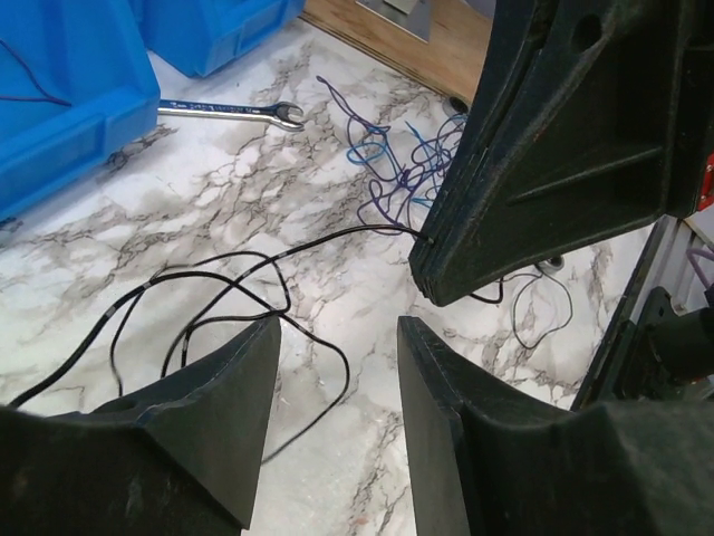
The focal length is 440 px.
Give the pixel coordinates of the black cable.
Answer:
(368, 228)

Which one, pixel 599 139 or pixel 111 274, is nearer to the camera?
pixel 599 139

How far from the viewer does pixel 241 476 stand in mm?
100

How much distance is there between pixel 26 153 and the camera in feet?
0.692

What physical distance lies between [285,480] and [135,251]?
0.540ft

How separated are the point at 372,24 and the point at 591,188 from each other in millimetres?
436

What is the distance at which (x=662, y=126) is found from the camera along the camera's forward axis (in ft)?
0.407

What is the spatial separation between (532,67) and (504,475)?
0.112m

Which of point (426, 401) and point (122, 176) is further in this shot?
point (122, 176)

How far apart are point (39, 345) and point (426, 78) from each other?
44.6 cm

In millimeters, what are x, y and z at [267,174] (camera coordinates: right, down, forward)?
(-73, -77, 342)

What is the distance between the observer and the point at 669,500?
2.9 cm

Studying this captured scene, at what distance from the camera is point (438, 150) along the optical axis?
45.9cm

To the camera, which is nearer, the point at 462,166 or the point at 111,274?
the point at 462,166

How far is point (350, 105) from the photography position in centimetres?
42.7

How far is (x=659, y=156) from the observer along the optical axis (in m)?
0.129

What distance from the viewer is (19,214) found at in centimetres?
24.8

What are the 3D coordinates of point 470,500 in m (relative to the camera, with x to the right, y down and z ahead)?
(0.016, 0.033, 0.062)
